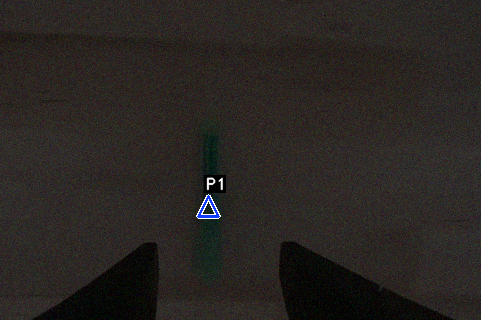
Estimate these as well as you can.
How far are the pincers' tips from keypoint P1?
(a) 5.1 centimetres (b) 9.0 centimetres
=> (b) 9.0 centimetres
